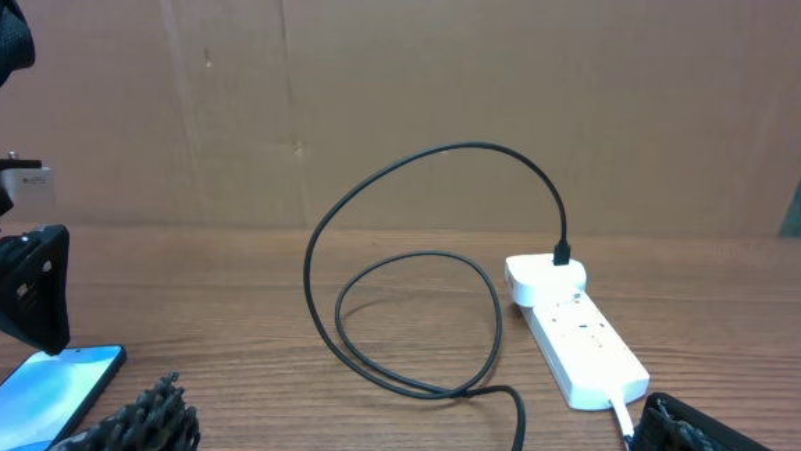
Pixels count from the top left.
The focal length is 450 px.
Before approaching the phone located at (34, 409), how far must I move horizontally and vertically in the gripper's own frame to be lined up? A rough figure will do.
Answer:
left by 11 inches, down by 7 inches
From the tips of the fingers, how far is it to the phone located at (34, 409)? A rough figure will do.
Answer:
15 inches
